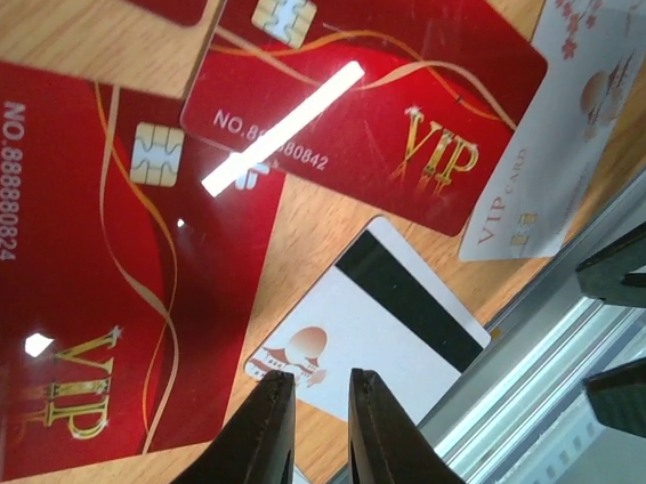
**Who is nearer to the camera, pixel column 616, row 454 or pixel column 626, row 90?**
Pixel column 626, row 90

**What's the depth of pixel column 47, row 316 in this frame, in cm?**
8.4 centimetres

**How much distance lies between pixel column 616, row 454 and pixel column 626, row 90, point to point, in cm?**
26.7 centimetres

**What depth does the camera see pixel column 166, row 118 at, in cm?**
7.9 centimetres

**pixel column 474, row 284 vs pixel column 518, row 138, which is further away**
Pixel column 474, row 284

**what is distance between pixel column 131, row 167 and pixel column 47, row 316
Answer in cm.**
3.3 centimetres

